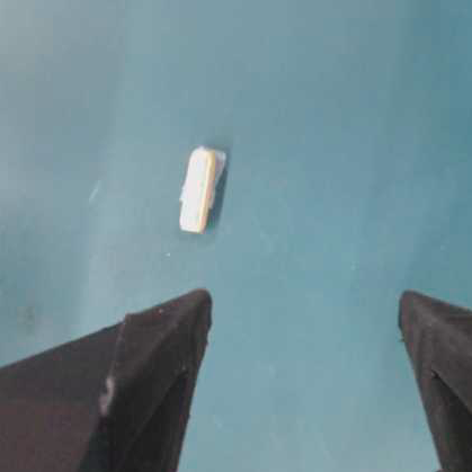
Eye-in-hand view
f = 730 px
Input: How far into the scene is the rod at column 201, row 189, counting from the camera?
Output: I'd say 20.9 centimeters.
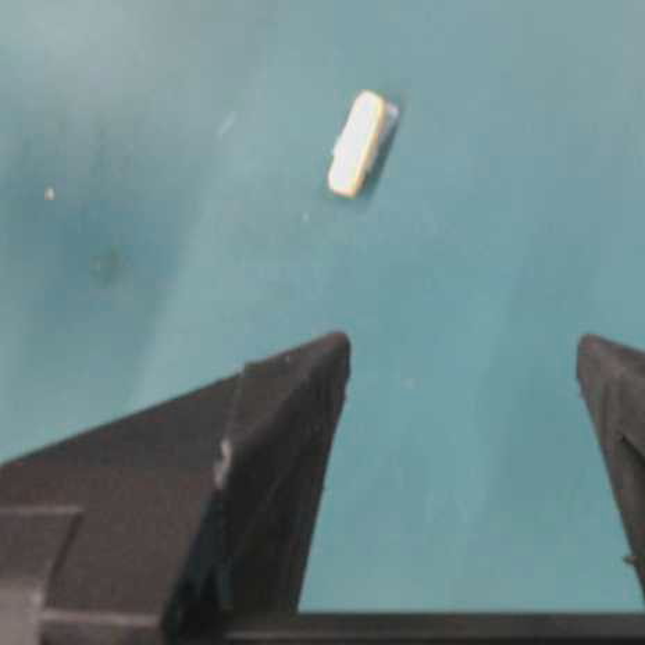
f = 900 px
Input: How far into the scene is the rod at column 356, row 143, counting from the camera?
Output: I'd say 20.7 centimeters.
